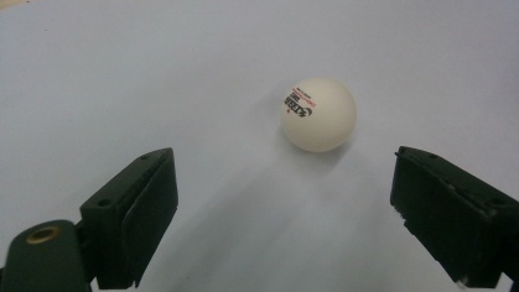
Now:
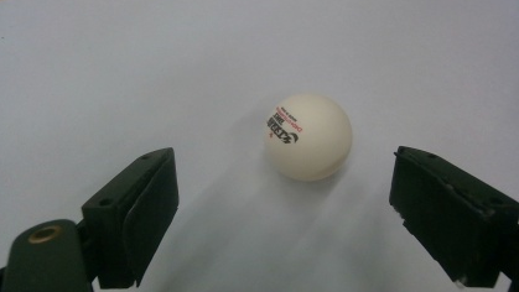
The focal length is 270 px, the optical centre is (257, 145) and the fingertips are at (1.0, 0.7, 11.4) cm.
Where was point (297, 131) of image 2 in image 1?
[311, 106]
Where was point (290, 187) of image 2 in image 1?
[302, 159]
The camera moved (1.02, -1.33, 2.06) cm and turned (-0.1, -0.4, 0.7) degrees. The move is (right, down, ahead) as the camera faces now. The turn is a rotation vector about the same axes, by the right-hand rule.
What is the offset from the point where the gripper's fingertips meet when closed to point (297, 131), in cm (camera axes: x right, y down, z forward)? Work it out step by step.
Match in image 1: (311, 106)
Lens distortion: small
Corrected for the turn = (311, 106) rotated by (0.1, 0.4, -0.7) degrees = (312, 105)
Disparity in y = 105 − 131 = -26 px
Pixels from centre = 105 − 145 = -40 px
Depth = (focal length × move down − pixels from centre × move ahead) ÷ disparity = (270 × (-1.33) − (-40) × 2.06) ÷ (-26) = (-359.1 − (-82.4)) ÷ (-26) = -276.7 ÷ (-26) = 10.6 cm
Right of the camera = (x − centre x) × depth ÷ focal length = (297 − 257) × 10.6 ÷ 270 = 1.6 cm
Down from the camera = (y − centre y) × depth ÷ focal length = (131 − 145) × 10.6 ÷ 270 = -0.5 cm
From the fingertips = (right, down, depth) − fingertips = (1.6, -0.5, 10.6) − (1.0, 0.7, 11.4) = (0.6, -1.2, -0.8) cm
Between the fingers? maybe
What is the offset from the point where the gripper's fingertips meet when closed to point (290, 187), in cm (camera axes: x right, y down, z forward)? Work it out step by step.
Match in image 1: (302, 159)
Lens distortion: small
Corrected for the turn = (302, 159) rotated by (0.1, 0.4, -0.7) degrees = (304, 158)
Disparity in y = 158 − 187 = -29 px
Pixels from centre = 158 − 145 = 13 px
Depth = (focal length × move down − pixels from centre × move ahead) ÷ disparity = (270 × (-1.33) − 13 × 2.06) ÷ (-29) = (-359.1 − 26.78) ÷ (-29) = -385.88 ÷ (-29) = 13.3 cm
Right of the camera = (x − centre x) × depth ÷ focal length = (290 − 257) × 13.3 ÷ 270 = 1.6 cm
Down from the camera = (y − centre y) × depth ÷ focal length = (187 − 145) × 13.3 ÷ 270 = 2.1 cm
From the fingertips = (right, down, depth) − fingertips = (1.6, 2.1, 13.3) − (1.0, 0.7, 11.4) = (0.6, 1.4, 1.9) cm
Between the fingers? no
